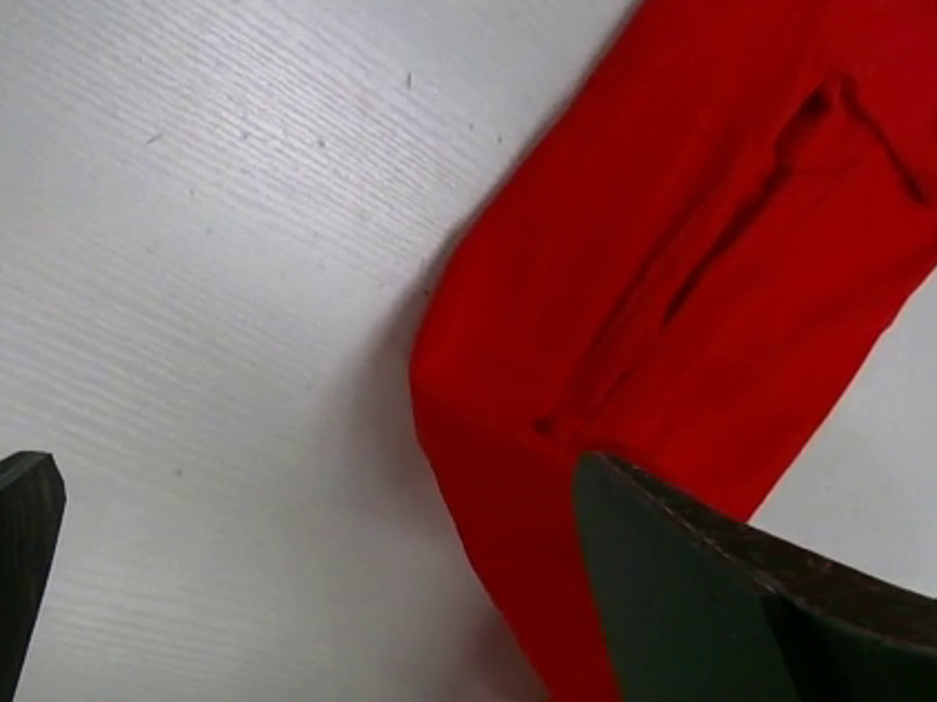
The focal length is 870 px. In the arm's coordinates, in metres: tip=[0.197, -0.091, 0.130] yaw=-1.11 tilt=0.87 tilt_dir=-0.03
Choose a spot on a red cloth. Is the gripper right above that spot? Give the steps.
Red cloth: pixel (682, 278)
Spot straight below the gripper: (120, 373)
Gap right in the picture ≈ 0.234 m
Gap up in the picture ≈ 0.022 m
Picture right, in the arm's axes = (cos(yaw), sin(yaw)) = (cos(-1.11), sin(-1.11)) = (0.445, -0.896)
Picture up, in the arm's axes = (-sin(yaw), cos(yaw)) = (0.896, 0.445)
Move = gap right × picture right + gap up × picture up = 0.234 × (0.445, -0.896) + 0.022 × (0.896, 0.445) = (0.124, -0.200) m
Target = tip + move = (0.197, -0.091) + (0.124, -0.200) = (0.321, -0.291) m
Distance to move = √(0.124² + (-0.200)²) = 0.235 m
Lined up (within 0.02 m)? 0.235 ≥ 0.02, so no
